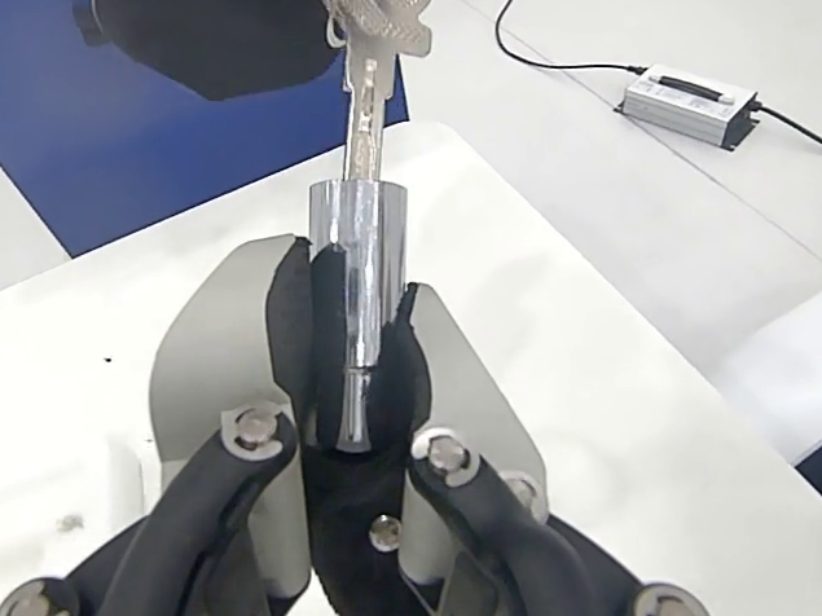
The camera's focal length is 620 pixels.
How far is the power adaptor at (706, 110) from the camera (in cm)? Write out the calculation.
Actual span ≈ 28.8 cm
Edges: (627, 90), (756, 123)
Span in pixels = √((756 - 627)² + (123 - 90)²) = 133 px
Depth = focal length · actual span / span in pixels = 620 · 28.8 / 133 = 134.3 cm
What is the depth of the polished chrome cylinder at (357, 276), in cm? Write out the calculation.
Actual span ≈ 4.8 cm
Edges: (357, 180), (357, 452)
Span in pixels = 452 - 180 = 272 px
Depth = focal length · actual span / span in pixels = 620 · 4.8 / 272 = 10.9 cm
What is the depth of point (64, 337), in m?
0.515
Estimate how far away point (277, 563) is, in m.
0.090
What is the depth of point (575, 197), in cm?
135.7
